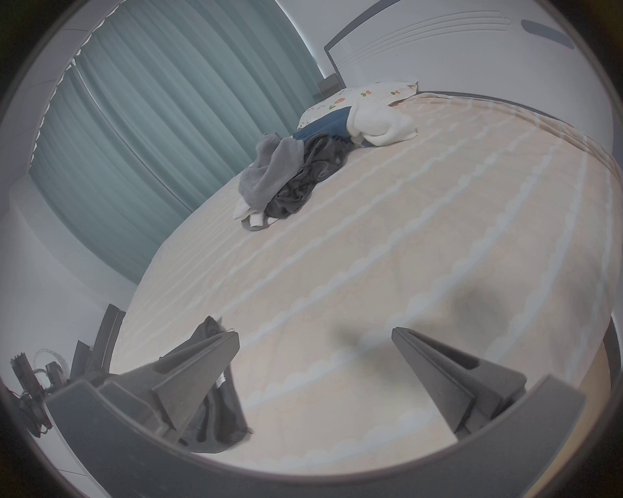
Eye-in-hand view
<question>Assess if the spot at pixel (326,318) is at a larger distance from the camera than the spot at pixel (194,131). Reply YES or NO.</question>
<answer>NO.</answer>
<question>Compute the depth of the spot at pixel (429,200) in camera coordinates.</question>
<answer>Roughly 7.5 inches.</answer>
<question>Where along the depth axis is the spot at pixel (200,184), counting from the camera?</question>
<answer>Roughly 52.5 inches.</answer>
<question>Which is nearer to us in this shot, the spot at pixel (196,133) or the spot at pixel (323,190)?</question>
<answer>The spot at pixel (323,190).</answer>
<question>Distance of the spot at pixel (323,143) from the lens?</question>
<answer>Roughly 13.3 inches.</answer>
